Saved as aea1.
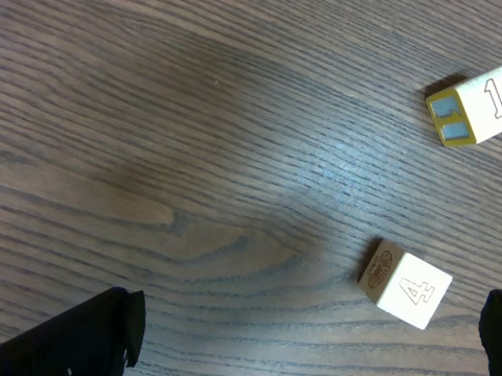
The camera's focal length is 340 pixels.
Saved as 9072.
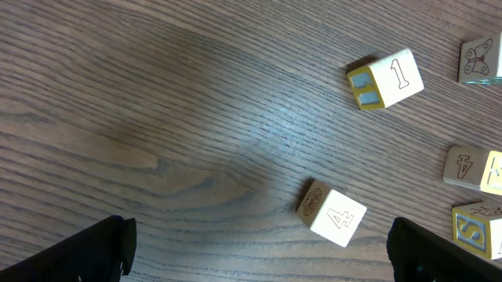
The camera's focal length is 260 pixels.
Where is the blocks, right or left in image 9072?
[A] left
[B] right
B

